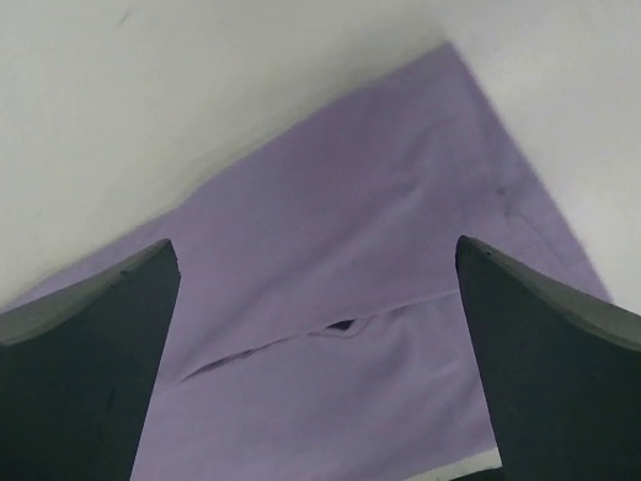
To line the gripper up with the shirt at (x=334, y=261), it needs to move 0.8 cm right.
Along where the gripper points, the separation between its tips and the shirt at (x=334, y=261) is 6.7 cm.
